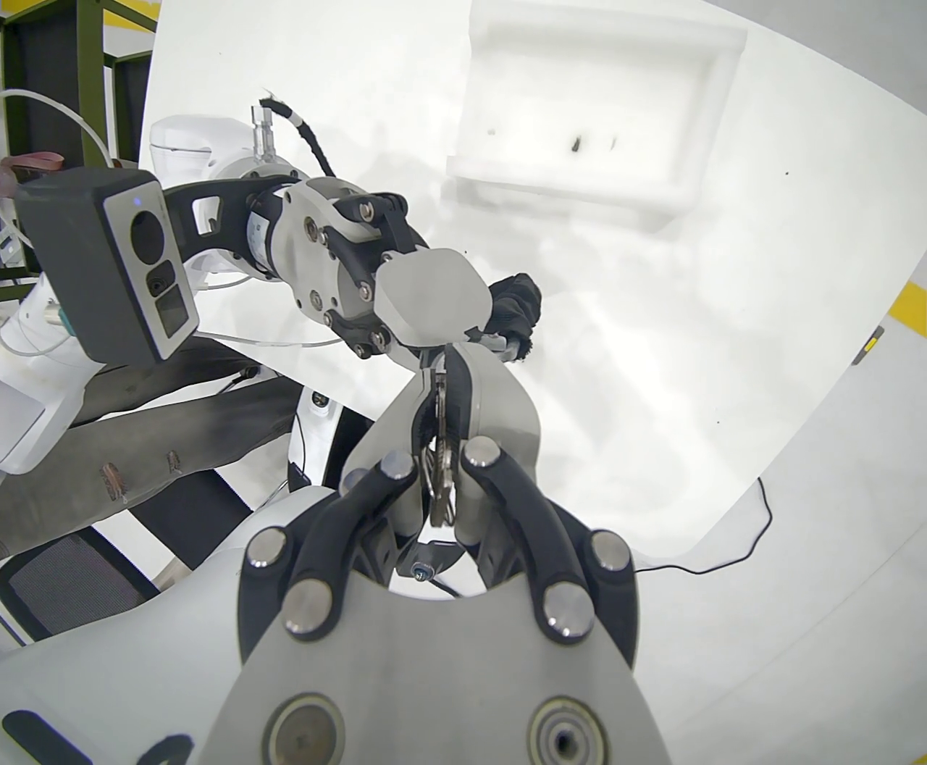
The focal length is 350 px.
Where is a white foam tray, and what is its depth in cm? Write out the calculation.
Pixel: (594, 123)
Endpoints: (584, 199), (611, 12)
Apparent size = sqrt((611 - 584)^2 + (199 - 12)^2) = 189 px
Actual size: about 18.4 cm
Depth = focal length * actual size / apparent size = 350 * 18.4 / 189 = 34.1 cm
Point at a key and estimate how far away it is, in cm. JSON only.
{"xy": [439, 426], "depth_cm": 11.6}
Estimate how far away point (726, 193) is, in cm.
33.3
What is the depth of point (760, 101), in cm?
30.0
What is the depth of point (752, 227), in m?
0.34
